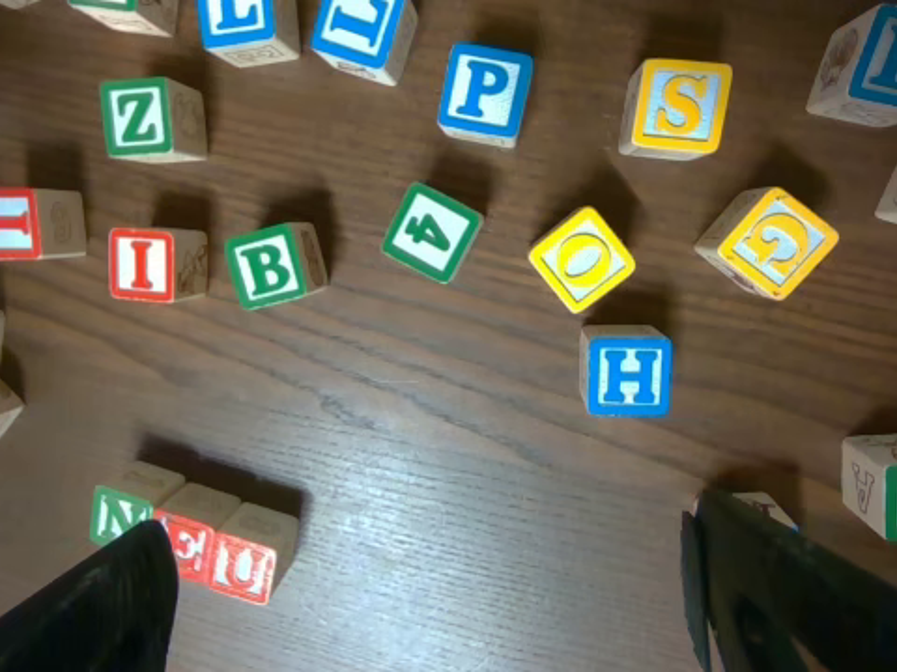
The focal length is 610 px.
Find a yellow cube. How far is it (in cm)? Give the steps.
Pixel: (768, 241)
Edge pixels: (727, 207), (806, 275)
Size in the image = √((806 - 727)² + (275 - 207)²) = 104 px
Physical size ≈ 3.7 cm
Distance = focal length × physical size / size in the image = 610 × 3.7 / 104 = 21.7 cm
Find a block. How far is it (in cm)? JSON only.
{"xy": [894, 58], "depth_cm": 19.8}
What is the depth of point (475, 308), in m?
0.265
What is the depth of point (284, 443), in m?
0.291
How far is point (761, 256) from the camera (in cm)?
21.5
